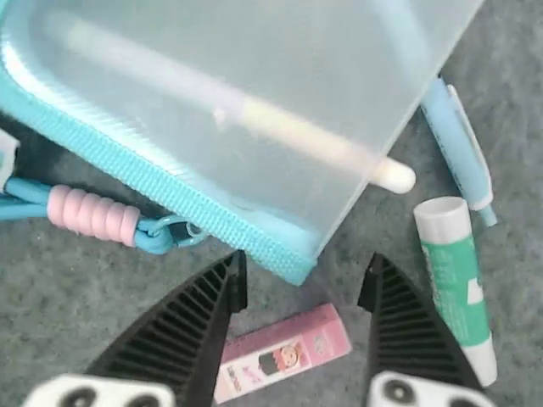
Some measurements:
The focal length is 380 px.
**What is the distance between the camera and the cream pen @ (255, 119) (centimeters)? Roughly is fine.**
The cream pen @ (255, 119) appears at a camera distance of 15cm.

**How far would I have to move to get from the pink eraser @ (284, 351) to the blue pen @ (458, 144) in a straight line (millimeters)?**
The direct distance between the pink eraser @ (284, 351) and the blue pen @ (458, 144) works out to 109mm.

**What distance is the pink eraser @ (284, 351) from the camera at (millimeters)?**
The pink eraser @ (284, 351) sits 152mm from the camera.

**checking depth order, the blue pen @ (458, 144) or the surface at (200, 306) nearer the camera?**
The nearer to the camera, of the blue pen @ (458, 144) and the surface at (200, 306), is the surface at (200, 306).

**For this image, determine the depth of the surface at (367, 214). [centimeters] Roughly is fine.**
The surface at (367, 214) is at a depth of 16cm.

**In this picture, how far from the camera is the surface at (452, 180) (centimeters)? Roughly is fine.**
From the lens, the surface at (452, 180) is about 16cm away.

